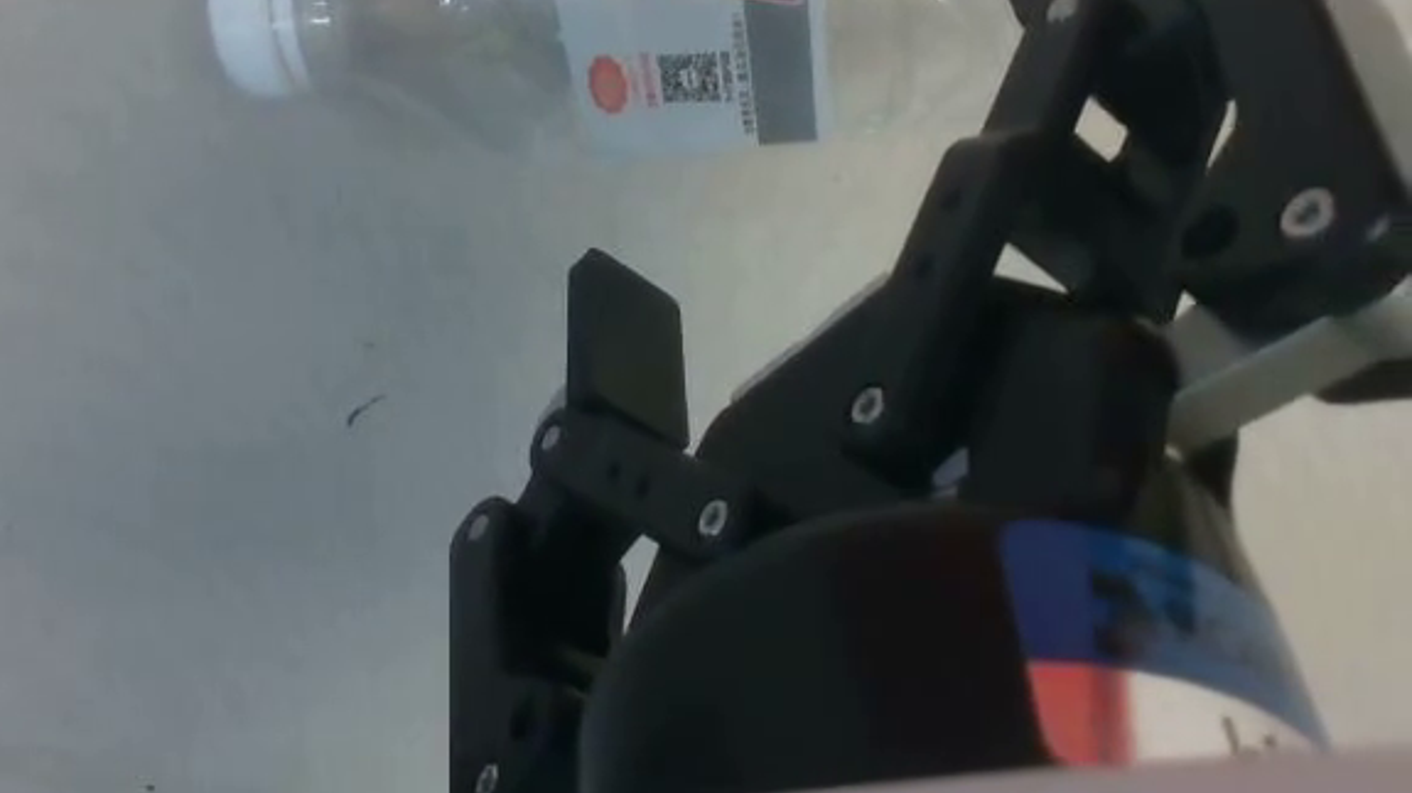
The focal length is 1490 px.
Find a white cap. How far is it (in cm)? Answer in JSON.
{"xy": [251, 20], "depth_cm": 29.5}
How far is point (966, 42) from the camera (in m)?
0.27
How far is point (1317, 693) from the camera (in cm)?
51.8
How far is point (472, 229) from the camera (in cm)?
37.4
